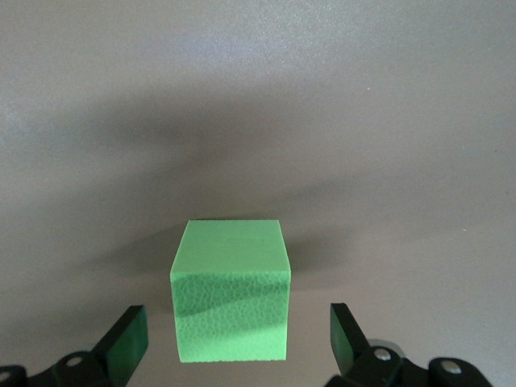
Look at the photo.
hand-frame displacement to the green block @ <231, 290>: left by 4 millimeters, up by 11 millimeters, back by 3 millimeters
